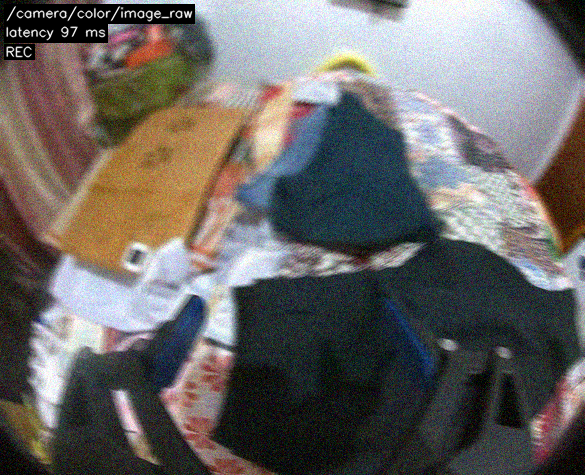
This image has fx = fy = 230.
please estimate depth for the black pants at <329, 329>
19.5 cm.
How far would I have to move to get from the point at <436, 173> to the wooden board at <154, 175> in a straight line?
57.2 cm.
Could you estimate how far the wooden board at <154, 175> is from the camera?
38.3 cm.
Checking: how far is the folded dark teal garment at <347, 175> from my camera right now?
34.2 cm.
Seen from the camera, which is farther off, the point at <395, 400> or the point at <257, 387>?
The point at <257, 387>.
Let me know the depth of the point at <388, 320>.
10.0 cm.
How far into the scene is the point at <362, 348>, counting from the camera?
18.0 cm.
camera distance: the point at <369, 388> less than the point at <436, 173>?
Yep.
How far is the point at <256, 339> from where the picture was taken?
19.4 cm.
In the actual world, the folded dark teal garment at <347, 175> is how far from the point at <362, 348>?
25.7 cm.
